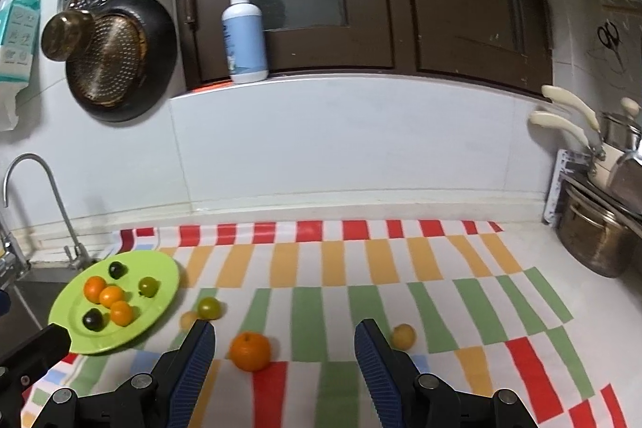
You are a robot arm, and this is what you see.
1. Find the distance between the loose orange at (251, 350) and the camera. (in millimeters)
248 mm
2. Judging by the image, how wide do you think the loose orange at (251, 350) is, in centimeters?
4.2 cm
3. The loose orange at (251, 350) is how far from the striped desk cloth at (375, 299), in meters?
0.163 m
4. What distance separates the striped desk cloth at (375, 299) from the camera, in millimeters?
331 mm
